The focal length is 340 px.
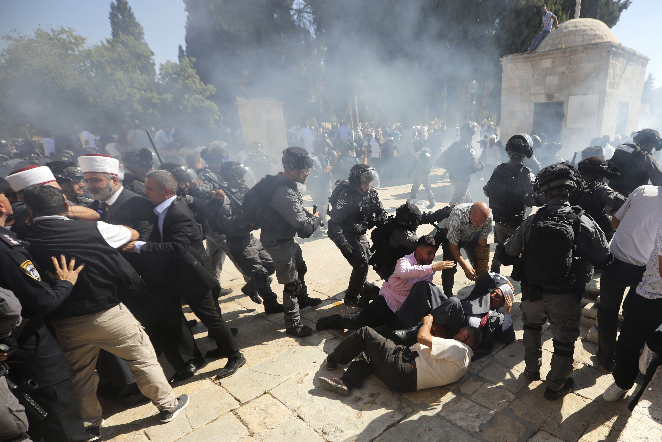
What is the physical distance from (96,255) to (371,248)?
2632 mm

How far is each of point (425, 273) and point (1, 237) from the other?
2.98 meters

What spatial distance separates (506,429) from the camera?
2.30 m

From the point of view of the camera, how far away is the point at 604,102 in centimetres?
1073

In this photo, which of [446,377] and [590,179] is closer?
[446,377]

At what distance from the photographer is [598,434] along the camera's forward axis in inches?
87.7

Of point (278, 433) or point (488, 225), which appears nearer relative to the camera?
point (278, 433)

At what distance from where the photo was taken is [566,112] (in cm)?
1137

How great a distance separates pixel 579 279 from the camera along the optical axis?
243 cm

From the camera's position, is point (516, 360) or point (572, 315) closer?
point (572, 315)

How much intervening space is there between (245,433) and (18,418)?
4.31ft

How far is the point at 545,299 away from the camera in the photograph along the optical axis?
2521 millimetres

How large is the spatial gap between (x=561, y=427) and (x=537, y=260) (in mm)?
1116

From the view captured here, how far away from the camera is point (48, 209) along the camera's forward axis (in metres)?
2.13

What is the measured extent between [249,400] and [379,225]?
2250mm

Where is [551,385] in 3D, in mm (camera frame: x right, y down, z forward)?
(1602, 1191, 2492)

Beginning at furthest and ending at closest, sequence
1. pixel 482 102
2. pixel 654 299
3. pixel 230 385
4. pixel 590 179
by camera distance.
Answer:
1. pixel 482 102
2. pixel 590 179
3. pixel 230 385
4. pixel 654 299

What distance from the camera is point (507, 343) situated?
3250 millimetres

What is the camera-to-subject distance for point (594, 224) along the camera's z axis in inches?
97.5

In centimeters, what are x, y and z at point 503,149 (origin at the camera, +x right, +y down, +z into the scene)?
(534, -223, 1066)

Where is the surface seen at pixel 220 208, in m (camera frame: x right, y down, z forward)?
(-1.29, -0.15, 4.02)

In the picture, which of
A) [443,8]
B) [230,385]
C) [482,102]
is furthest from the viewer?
[482,102]

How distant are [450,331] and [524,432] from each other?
0.89 meters
